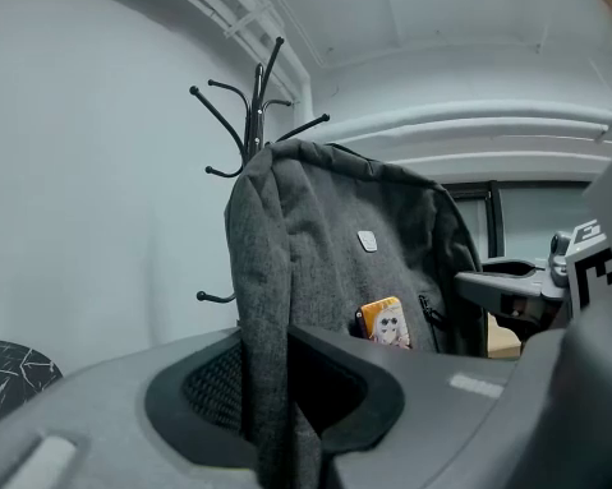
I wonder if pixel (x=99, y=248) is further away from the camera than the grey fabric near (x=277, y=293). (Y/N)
Y.
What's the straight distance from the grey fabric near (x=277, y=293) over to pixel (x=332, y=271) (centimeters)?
I get 5.0 centimeters.
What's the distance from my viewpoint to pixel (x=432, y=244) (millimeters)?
196 millimeters from the camera.
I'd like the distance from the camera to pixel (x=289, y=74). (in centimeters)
139.0 centimeters or so.
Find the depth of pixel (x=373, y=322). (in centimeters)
14.5 centimeters from the camera.
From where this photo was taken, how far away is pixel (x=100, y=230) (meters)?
I'd estimate 0.542 meters.
